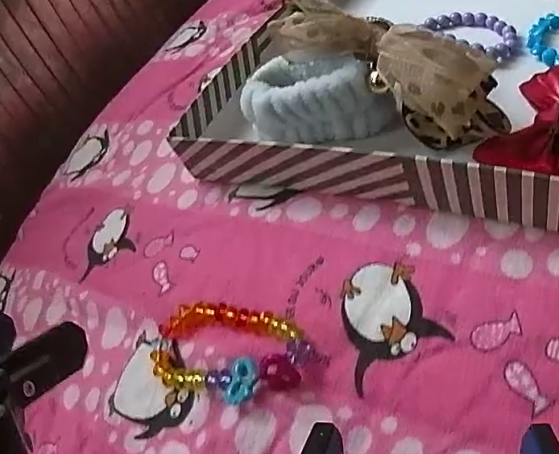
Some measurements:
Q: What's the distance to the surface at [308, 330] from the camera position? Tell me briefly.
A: The surface at [308, 330] is at a depth of 0.213 metres.
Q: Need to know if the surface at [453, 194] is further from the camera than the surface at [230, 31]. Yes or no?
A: no
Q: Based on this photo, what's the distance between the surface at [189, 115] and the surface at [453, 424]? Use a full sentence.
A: From the surface at [189, 115] to the surface at [453, 424] it is 0.227 metres.
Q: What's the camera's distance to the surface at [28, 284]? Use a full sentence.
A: Along the camera's viewing axis, the surface at [28, 284] is 0.323 metres out.
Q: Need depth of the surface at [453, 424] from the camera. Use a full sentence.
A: Along the camera's viewing axis, the surface at [453, 424] is 0.162 metres out.
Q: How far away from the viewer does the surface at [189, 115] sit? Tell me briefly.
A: The depth at the surface at [189, 115] is 0.296 metres.
